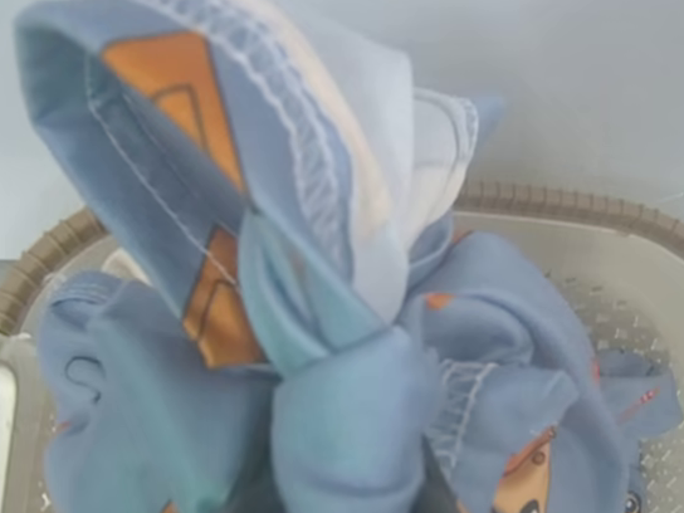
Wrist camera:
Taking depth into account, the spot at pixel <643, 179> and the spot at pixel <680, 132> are four centimetres apart.
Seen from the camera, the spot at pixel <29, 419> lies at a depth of twenty-one centimetres.
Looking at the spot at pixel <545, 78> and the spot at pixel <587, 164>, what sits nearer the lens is the spot at pixel <545, 78>.
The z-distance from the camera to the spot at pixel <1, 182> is twenty-four centimetres.
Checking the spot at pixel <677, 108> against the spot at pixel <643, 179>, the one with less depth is the spot at pixel <677, 108>.
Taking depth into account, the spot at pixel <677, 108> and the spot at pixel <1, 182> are twenty-five centimetres apart.
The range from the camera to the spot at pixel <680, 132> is twenty-two centimetres.
